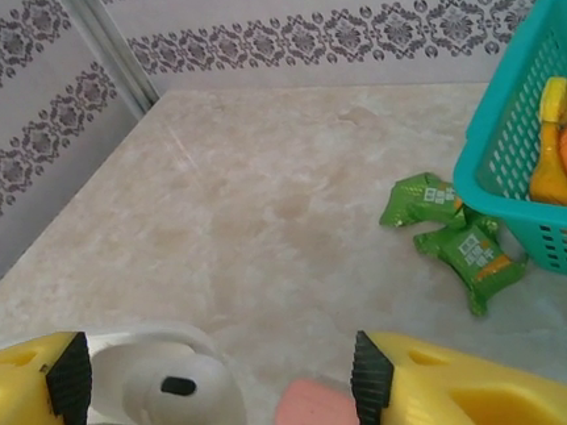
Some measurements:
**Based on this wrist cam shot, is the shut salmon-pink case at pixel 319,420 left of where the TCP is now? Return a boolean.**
false

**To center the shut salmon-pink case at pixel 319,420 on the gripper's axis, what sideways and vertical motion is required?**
right: 2.6 inches; down: 9.1 inches

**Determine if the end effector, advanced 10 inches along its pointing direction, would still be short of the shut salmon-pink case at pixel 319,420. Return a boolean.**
false

